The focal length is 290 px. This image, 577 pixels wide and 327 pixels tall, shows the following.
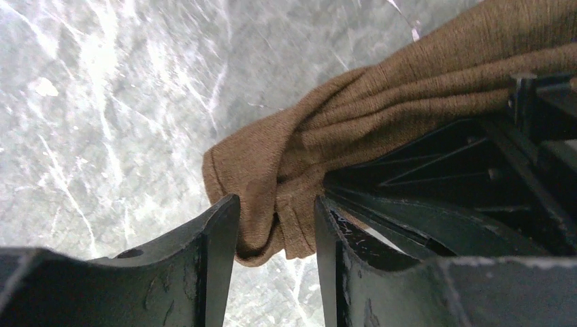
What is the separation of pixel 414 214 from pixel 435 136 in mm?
50

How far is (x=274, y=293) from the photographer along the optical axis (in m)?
0.221

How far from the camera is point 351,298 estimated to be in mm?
68

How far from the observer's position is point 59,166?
7.86 inches

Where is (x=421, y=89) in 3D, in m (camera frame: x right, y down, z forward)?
(0.064, -0.036, 0.141)

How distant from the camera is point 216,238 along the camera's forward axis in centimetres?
10.5

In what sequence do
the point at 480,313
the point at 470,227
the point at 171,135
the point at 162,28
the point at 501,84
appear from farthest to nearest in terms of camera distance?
the point at 171,135 → the point at 162,28 → the point at 501,84 → the point at 470,227 → the point at 480,313

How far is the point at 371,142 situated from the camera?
0.156 m

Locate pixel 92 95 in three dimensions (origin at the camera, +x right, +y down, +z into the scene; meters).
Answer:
(-0.119, -0.043, 0.178)

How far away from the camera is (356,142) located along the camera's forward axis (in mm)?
156

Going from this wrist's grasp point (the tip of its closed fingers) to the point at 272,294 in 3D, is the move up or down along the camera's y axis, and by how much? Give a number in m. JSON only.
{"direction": "down", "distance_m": 0.080}

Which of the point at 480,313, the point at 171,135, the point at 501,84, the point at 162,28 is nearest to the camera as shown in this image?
the point at 480,313

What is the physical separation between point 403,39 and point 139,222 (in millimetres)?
205

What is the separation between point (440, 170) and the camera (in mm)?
125

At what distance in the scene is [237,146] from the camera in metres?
0.165

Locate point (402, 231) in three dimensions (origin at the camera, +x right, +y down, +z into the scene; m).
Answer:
(0.047, 0.027, 0.121)

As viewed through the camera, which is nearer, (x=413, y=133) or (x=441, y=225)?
(x=441, y=225)

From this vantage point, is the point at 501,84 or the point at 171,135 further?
the point at 171,135

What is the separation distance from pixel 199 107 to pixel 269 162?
0.184 ft

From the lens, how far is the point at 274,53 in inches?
6.22

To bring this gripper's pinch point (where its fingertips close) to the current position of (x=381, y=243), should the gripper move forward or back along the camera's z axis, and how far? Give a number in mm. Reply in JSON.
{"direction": "back", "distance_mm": 62}

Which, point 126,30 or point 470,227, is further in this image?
point 126,30

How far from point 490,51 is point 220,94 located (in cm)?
13.6

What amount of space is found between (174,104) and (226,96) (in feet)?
0.108

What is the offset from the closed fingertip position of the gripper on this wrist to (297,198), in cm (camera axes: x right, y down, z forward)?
(1.1, 0.1, 1.9)

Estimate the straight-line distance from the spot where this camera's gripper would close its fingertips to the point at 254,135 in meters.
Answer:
0.037

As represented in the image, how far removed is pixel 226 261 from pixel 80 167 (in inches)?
5.65
